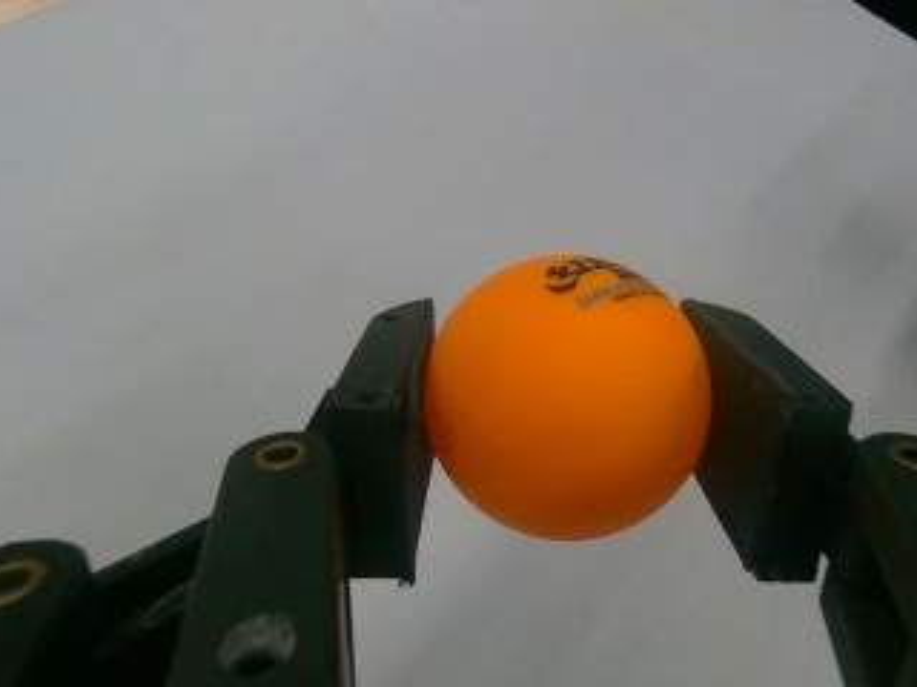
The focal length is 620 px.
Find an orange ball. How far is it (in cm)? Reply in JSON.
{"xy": [565, 373], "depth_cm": 7.9}
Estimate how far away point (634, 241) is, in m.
0.259
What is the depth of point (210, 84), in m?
0.253
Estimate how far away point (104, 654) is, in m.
0.060
